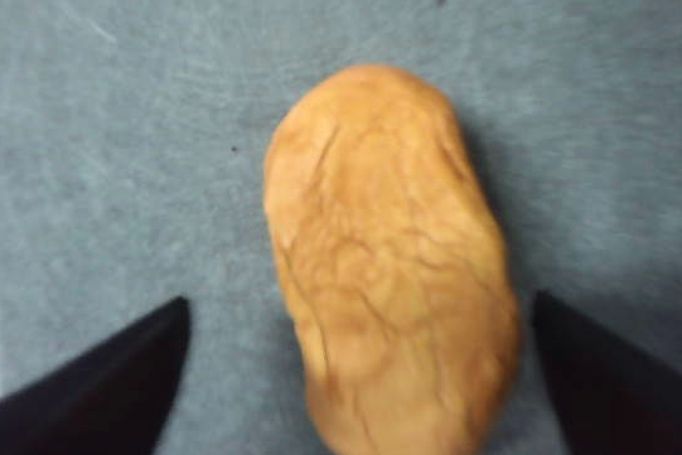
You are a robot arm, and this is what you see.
the potato seen at x=388, y=245 camera depth (centimeters) ... 12
horizontal and vertical end effector correction for the potato seen at x=388, y=245 (centimeters; positive means right and down) ... (0, -2)
